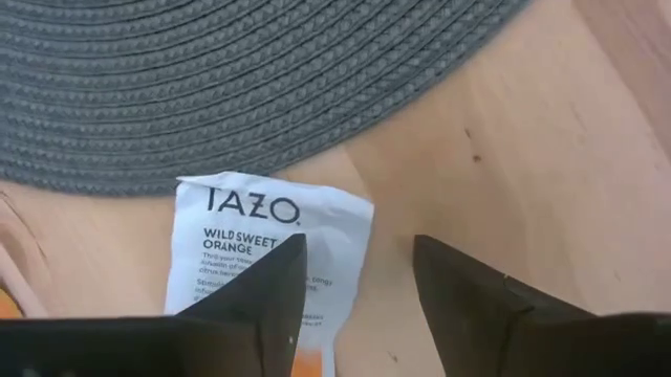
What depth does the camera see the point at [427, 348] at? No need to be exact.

The camera is 11 cm from the point at [427, 348].

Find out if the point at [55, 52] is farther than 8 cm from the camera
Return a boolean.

True

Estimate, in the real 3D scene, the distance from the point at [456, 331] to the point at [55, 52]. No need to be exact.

Straight line: 15 cm.

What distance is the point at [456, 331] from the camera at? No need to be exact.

Approximately 8 cm.

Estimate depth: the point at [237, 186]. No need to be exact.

Roughly 11 cm.

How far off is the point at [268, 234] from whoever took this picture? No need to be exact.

I'd estimate 12 cm.

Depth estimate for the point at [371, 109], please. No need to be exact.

Roughly 10 cm.

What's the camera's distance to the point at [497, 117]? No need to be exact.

Its depth is about 10 cm.

